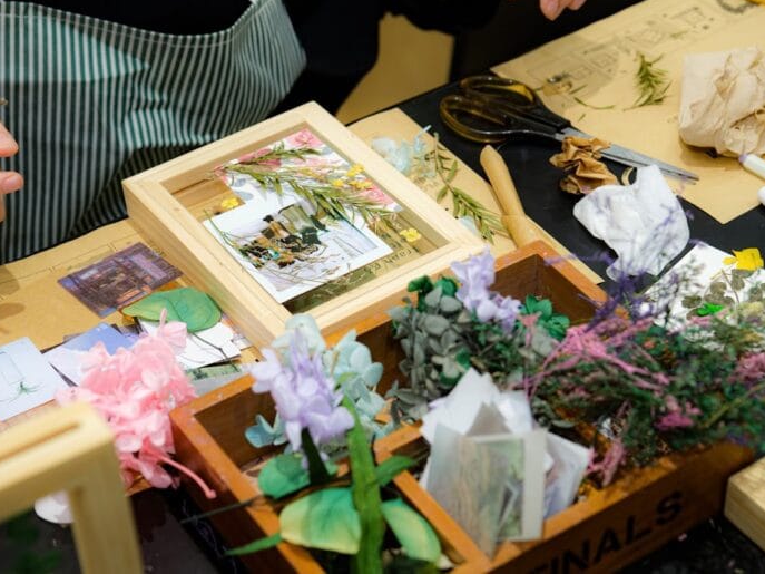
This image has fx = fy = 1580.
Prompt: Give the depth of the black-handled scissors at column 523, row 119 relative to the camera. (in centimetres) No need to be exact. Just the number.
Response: 116

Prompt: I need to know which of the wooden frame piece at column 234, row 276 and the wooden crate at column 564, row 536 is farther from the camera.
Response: wooden frame piece

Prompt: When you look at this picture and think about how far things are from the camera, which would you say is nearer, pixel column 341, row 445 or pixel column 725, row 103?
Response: pixel column 341, row 445

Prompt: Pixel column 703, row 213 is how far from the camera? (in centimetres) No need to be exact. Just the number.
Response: 110

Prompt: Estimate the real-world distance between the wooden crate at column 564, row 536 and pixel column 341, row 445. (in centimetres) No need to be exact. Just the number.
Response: 13

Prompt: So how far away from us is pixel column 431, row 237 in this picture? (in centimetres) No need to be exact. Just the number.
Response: 104

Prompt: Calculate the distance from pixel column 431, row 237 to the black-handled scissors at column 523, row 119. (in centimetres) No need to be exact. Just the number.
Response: 17

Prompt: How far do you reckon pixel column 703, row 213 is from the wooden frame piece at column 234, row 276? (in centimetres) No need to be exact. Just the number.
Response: 34

